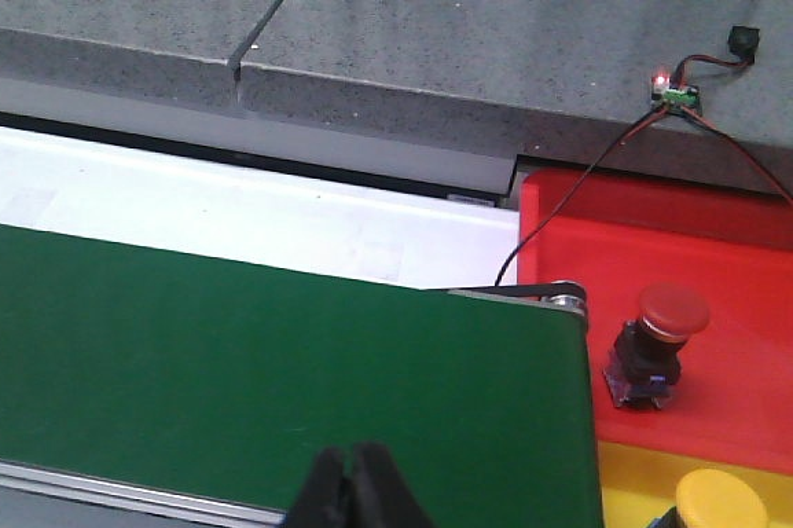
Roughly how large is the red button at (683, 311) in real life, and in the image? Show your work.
Real span: about 3.5 cm
Edge pixels: (641, 311), (708, 311)
Span in pixels = 708 - 641 = 67 px
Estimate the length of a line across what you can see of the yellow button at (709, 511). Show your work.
Real span: about 3.7 cm
Edge pixels: (678, 511), (766, 511)
Span in pixels = 766 - 678 = 88 px
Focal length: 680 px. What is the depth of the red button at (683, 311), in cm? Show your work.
Depth = focal length * real span / span in pixels = 680 * 3.5 / 67 = 35.5 cm
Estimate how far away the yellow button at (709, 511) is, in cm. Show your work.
Depth = focal length * real span / span in pixels = 680 * 3.7 / 88 = 28.6 cm
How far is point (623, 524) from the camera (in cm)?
36.8
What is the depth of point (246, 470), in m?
0.302
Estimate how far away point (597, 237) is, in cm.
53.2
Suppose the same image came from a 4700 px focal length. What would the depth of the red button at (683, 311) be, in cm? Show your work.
Depth = focal length * real span / span in pixels = 4700 * 3.5 / 67 = 245.5 cm
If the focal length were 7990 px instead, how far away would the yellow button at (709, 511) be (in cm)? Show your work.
Depth = focal length * real span / span in pixels = 7990 * 3.7 / 88 = 335.9 cm
